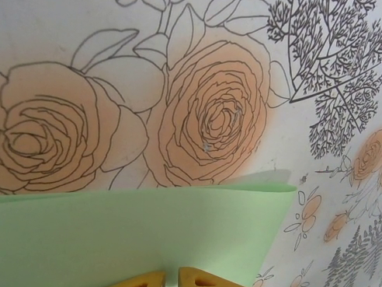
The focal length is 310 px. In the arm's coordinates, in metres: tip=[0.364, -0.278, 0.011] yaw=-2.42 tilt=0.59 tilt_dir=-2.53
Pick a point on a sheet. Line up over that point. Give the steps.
Sheet: at (113, 232)
Going straight down, the gripper lands at: (167, 280)
Gap right in the image ≈ -0.015 m
Gap up in the image ≈ 0.028 m
Image right, in the arm's axes = (cos(yaw), sin(yaw)) = (cos(-2.42), sin(-2.42)) = (-0.751, -0.661)
Image up, in the arm's axes = (-sin(yaw), cos(yaw)) = (0.661, -0.751)
Move = gap right · image right + gap up · image up = -0.015 · (-0.751, -0.661) + 0.028 · (0.661, -0.751) = (0.030, -0.011) m
Target = tip + move = (0.364, -0.278) + (0.030, -0.011) = (0.394, -0.289) m
Distance to move = √(0.030² + (-0.011)²) = 0.032 m
Lined up to begin with (within 0.02 m)? 0.032 ≥ 0.02, so no
